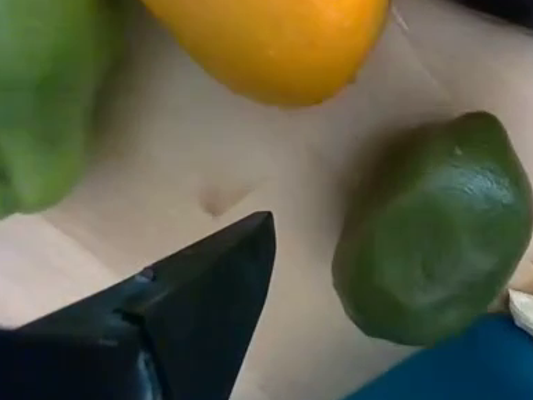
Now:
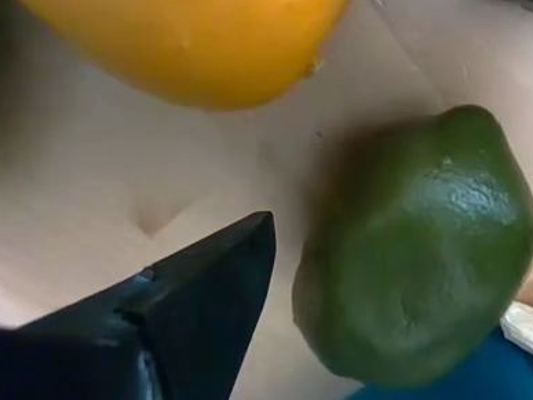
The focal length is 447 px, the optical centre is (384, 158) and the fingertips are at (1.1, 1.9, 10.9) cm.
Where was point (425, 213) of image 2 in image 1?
[440, 192]
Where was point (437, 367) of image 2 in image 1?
[450, 325]
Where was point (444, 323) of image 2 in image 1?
[455, 283]
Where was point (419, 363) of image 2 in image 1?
[435, 318]
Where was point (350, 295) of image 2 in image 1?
[378, 260]
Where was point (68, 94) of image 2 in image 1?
[167, 100]
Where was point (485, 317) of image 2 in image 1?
[490, 281]
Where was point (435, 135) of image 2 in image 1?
[449, 133]
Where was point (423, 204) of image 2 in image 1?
[438, 185]
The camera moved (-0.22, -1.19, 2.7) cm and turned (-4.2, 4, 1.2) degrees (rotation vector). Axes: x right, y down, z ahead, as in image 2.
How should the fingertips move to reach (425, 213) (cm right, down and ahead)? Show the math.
Match in image 1: (440, 192)
Lens distortion: small
With the camera's turn undone = (440, 192) rotated by (4.2, -4, -1.2) degrees = (409, 158)
Shift in y = 158 - 213 = -55 px
Pixels from centre = 158 - 158 = 0 px
Depth = (focal length * move down - pixels from centre * move ahead) / shift = (447 * (-1.19) - 0 * 2.7) / (-55) = (-531.93 - 0) / (-55) = -531.93 / (-55) = 9.7 cm
Right of the camera = (x - centre x) * depth / focal length = (425 - 384) * 9.7 / 447 = 0.9 cm
Down from the camera = (y - centre y) * depth / focal length = (213 - 158) * 9.7 / 447 = 1.2 cm
From the fingertips = (right, down, depth) - fingertips = (0.9, 1.2, 9.7) - (1.1, 1.9, 10.9) = (-0.2, -0.7, -1.2) cm
Between the fingers? maybe
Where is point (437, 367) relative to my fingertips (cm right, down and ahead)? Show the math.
Match in image 1: (450, 325)
Lens distortion: small
With the camera's turn undone = (450, 325) rotated by (4.2, -4, -1.2) degrees = (420, 286)
Shift in y = 286 - 367 = -81 px
Pixels from centre = 286 - 158 = 128 px
Depth = (focal length * move down - pixels from centre * move ahead) / shift = (447 * (-1.19) - 128 * 2.7) / (-81) = (-531.93 - 345.6) / (-81) = -877.53 / (-81) = 10.8 cm
Right of the camera = (x - centre x) * depth / focal length = (437 - 384) * 10.8 / 447 = 1.3 cm
Down from the camera = (y - centre y) * depth / focal length = (367 - 158) * 10.8 / 447 = 5.0 cm
From the fingertips = (right, down, depth) - fingertips = (1.3, 5.0, 10.8) - (1.1, 1.9, 10.9) = (0.2, 3.1, -0.1) cm
Between the fingers? no
